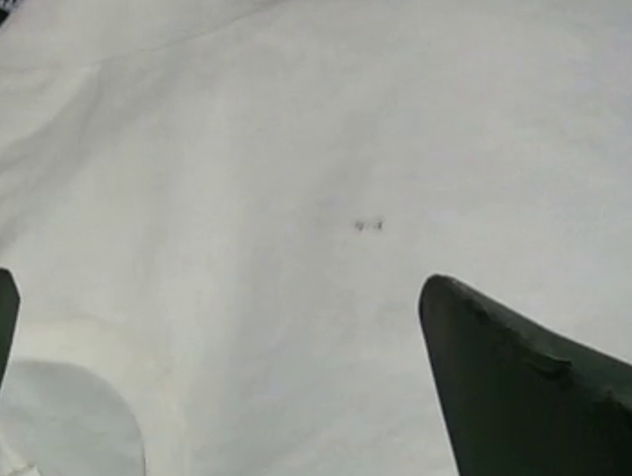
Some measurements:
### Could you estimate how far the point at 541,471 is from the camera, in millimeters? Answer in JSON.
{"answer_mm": 101}

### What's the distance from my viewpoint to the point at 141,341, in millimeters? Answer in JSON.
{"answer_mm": 405}

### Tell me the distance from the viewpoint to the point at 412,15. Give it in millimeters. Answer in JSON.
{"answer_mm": 424}

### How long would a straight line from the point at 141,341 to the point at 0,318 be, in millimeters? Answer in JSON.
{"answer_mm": 276}

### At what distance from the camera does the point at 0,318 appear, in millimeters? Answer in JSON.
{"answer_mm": 135}

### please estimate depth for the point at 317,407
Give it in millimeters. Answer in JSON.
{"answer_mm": 433}

